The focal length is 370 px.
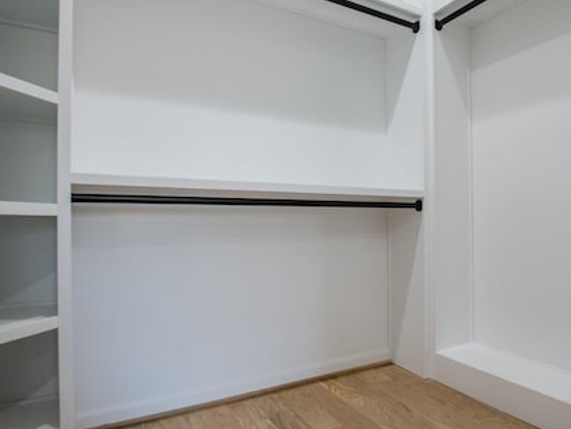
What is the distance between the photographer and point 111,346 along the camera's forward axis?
1.42m

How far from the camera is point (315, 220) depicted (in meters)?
1.77

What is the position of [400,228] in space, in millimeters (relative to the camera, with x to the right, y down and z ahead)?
(602, 74, 1851)

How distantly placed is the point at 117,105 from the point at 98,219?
433 millimetres

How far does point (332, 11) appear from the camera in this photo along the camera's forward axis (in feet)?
5.64

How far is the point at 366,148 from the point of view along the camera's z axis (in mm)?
1919

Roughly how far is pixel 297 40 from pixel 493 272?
1.45m

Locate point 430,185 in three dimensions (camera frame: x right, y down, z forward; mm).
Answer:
(687, -136, 1675)

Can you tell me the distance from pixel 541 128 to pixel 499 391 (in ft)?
3.61

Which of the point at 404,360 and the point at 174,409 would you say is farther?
the point at 404,360

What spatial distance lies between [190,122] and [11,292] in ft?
2.81

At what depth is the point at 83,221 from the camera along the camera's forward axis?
4.56ft

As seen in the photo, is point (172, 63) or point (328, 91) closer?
point (172, 63)

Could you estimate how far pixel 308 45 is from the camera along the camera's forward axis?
180 centimetres

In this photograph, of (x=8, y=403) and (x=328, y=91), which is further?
(x=328, y=91)

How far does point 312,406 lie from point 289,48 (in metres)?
1.59

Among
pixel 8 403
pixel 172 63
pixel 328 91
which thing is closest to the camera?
pixel 8 403

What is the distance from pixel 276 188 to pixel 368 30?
108cm

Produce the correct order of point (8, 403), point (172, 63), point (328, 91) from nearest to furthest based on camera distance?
point (8, 403) < point (172, 63) < point (328, 91)

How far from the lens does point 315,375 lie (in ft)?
5.69

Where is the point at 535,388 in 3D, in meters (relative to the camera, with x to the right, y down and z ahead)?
(0.92, 0.64, 1.26)

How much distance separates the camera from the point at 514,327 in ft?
5.21

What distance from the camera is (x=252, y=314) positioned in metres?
1.64
